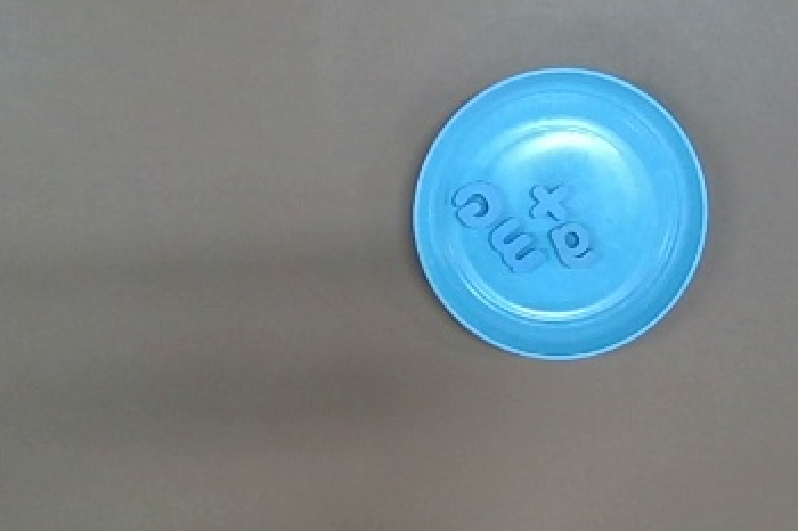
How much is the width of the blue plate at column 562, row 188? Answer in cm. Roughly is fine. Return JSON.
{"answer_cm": 20}
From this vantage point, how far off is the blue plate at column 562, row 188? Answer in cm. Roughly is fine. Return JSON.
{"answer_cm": 61}
